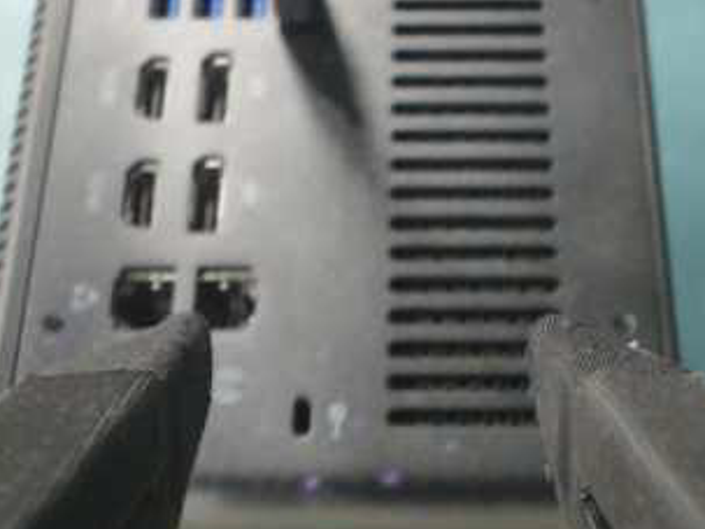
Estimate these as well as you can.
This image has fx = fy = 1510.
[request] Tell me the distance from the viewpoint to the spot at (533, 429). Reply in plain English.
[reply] Looking through the camera, the spot at (533, 429) is about 9.5 in away.
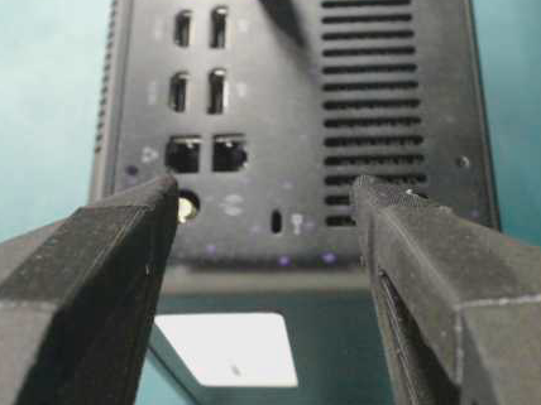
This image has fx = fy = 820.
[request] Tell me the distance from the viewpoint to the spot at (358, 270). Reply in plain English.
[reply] Looking through the camera, the spot at (358, 270) is about 9.0 in away.
